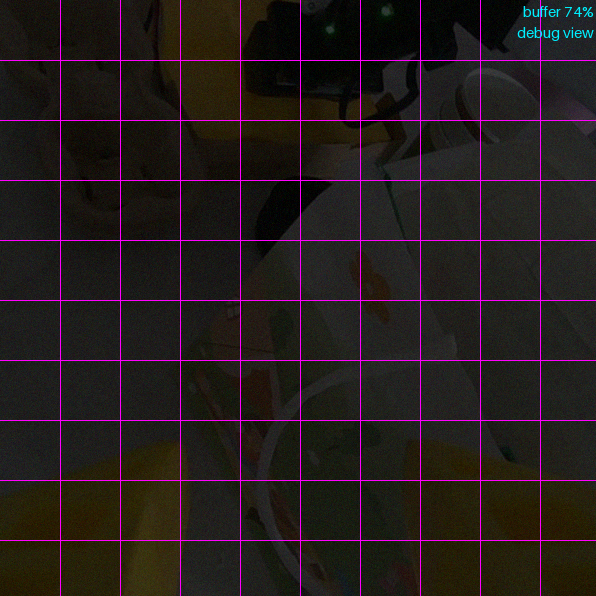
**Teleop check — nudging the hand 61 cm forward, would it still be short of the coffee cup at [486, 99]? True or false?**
false

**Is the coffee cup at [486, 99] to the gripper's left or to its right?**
right

